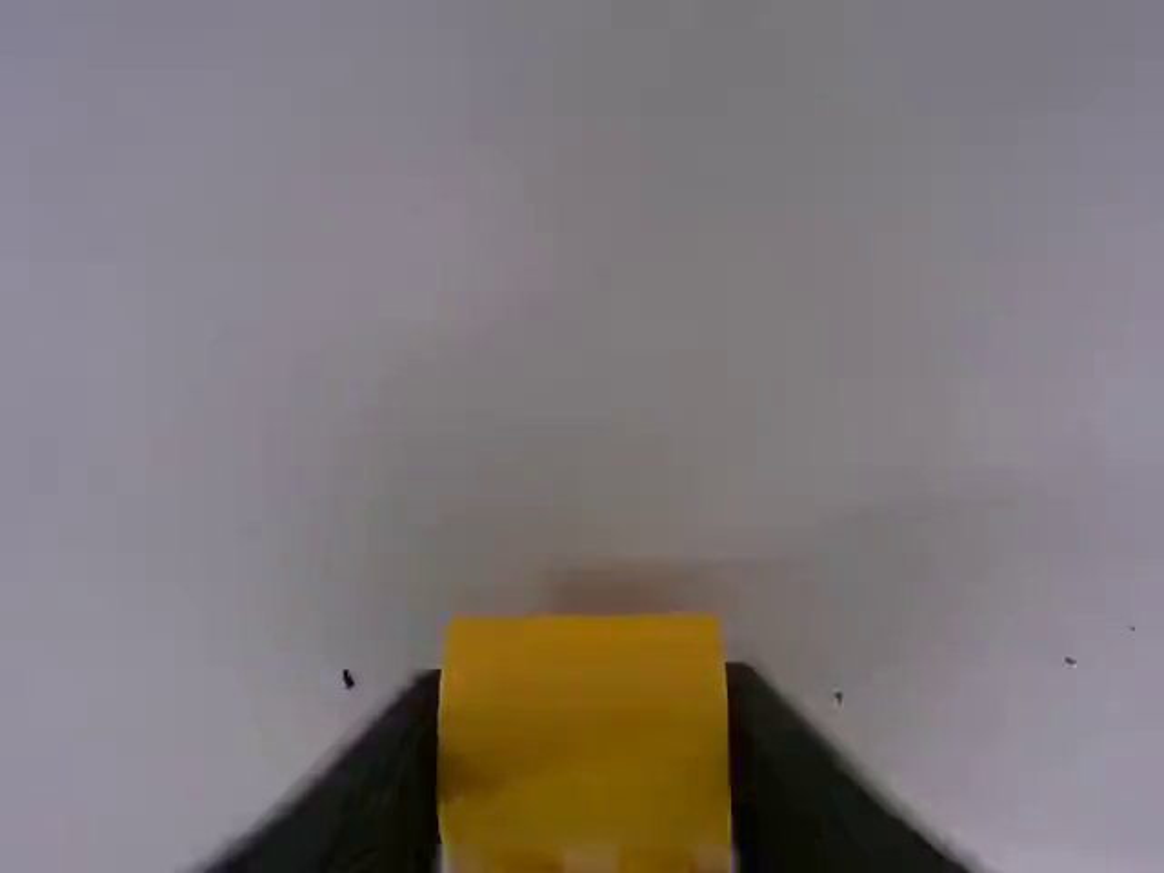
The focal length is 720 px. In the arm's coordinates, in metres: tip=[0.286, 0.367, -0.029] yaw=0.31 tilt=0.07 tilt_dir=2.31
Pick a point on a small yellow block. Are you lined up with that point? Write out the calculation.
Small yellow block: pixel (582, 748)
Going straight down, the gripper lands at: (589, 706)
Gap right in the picture ~ 0.000 m
Gap up in the picture ~ 0.009 m (measured in the arm's xy plane; from this camera angle, the point appears below the landing spot)
Picture right, in the arm's axes = (cos(yaw), sin(yaw)) = (cos(0.31), sin(0.31)) = (0.952, 0.305)
Picture up, in the arm's axes = (-sin(yaw), cos(yaw)) = (-0.305, 0.952)
Move = gap right * picture right + gap up * picture up = 0.000 * (0.952, 0.305) + 0.009 * (-0.305, 0.952) = (-0.003, 0.009) m
Goal = tip + move = (0.286, 0.367) + (-0.003, 0.009) = (0.283, 0.376) m
Length of the move = sqrt((-0.003)**2 + 0.009**2) = 0.009 m
Lined up (within 0.02 m)? 0.009 < 0.02, so yes
